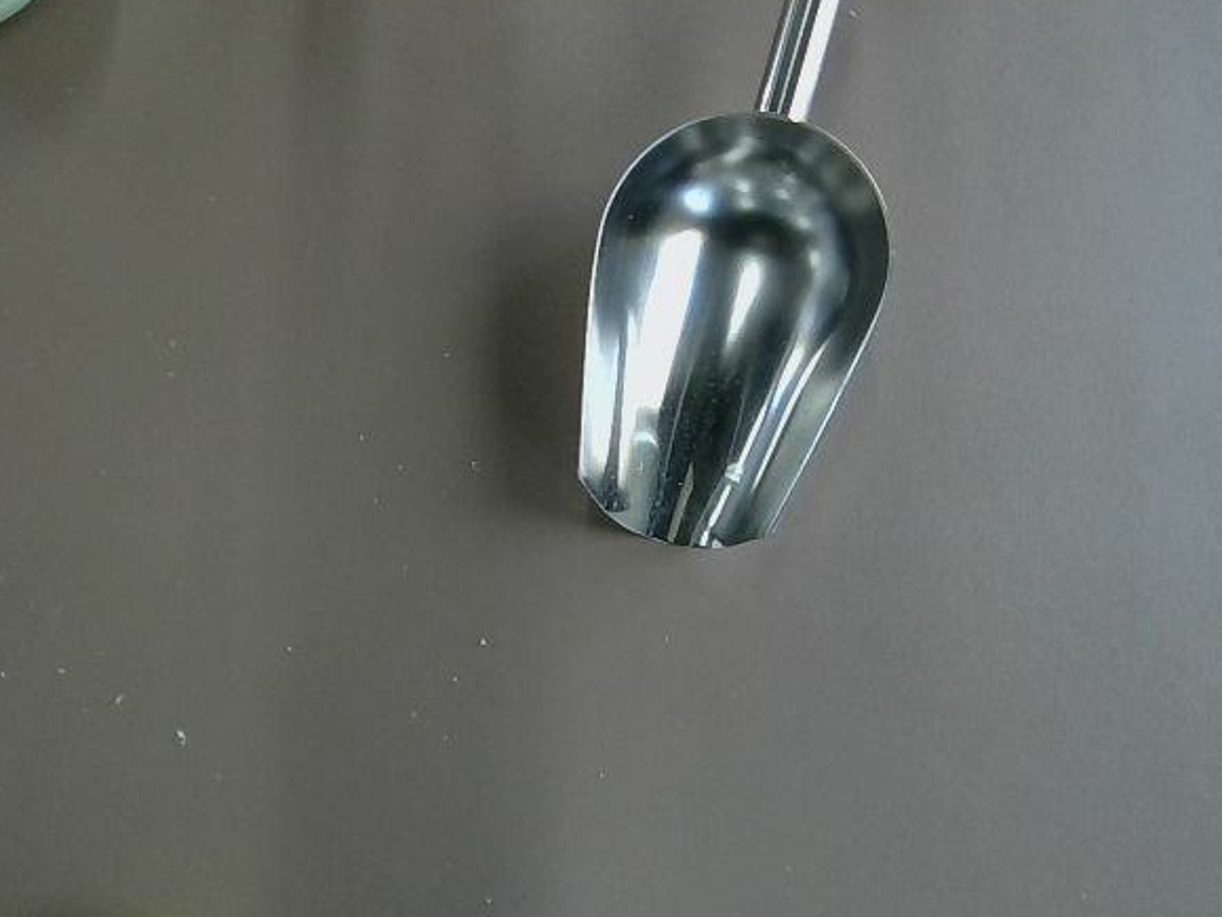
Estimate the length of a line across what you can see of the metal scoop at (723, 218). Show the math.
Physical span ≈ 9.3 cm
Edge pixels: (609, 203), (886, 240)
Span in the image = sqrt((886 - 609)^2 + (240 - 203)^2) = 279 px
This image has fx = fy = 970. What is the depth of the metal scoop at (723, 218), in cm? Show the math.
Depth = focal length * physical span / span in the image = 970 * 9.3 / 279 = 32.3 cm
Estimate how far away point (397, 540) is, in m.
0.35
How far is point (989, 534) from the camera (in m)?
0.34
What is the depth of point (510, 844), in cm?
33.7
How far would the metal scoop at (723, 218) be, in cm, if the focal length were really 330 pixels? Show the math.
Depth = focal length * physical span / span in the image = 330 * 9.3 / 279 = 11.0 cm
